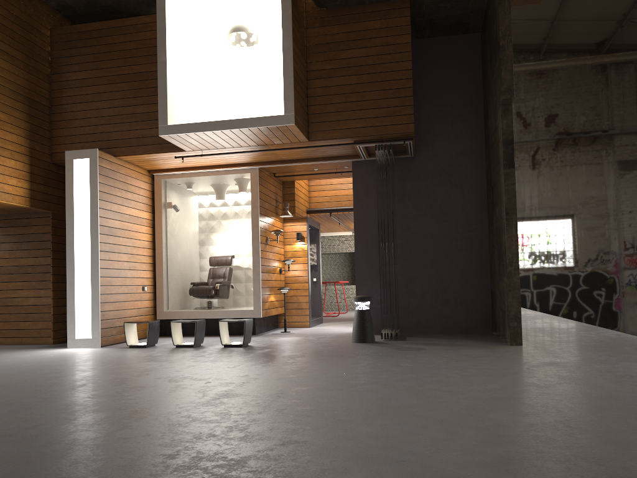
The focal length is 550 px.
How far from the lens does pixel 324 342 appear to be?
8288mm

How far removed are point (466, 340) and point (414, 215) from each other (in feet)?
8.22

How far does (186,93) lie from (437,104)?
418 centimetres

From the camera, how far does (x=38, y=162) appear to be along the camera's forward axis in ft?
29.4

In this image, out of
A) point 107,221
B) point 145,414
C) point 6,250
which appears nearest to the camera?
point 145,414

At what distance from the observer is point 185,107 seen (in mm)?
8482

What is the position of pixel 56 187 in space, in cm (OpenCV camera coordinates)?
(-446, -134, 939)

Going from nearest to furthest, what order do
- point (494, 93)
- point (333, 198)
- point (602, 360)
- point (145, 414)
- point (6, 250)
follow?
1. point (145, 414)
2. point (602, 360)
3. point (494, 93)
4. point (6, 250)
5. point (333, 198)

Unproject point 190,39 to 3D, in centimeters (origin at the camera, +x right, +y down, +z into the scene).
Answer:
(-203, -361, 876)

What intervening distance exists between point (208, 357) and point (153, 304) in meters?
3.73

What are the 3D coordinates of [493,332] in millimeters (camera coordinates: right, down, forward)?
(2859, 1069, 8996)

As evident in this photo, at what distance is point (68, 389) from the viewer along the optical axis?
4819 millimetres

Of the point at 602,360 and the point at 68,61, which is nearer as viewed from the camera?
the point at 602,360

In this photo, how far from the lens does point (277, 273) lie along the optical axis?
1093cm

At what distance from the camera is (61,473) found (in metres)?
2.58

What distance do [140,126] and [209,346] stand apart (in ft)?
12.5

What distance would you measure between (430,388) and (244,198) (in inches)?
317

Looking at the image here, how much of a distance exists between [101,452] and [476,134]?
26.7 feet

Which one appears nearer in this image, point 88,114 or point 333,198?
point 88,114

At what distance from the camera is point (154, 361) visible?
6575mm

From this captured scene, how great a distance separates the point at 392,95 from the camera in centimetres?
819

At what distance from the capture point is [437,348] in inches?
279

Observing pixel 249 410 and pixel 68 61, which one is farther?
pixel 68 61
